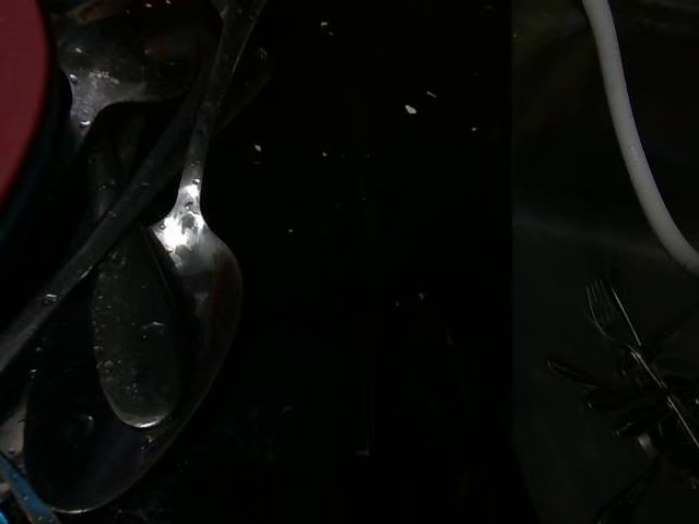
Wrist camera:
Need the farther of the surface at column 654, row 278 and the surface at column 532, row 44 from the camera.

The surface at column 654, row 278.

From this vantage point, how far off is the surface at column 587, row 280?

About 38.5 cm.

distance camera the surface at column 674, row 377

About 35.8 cm.

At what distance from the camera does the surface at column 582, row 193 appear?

About 36.7 cm.

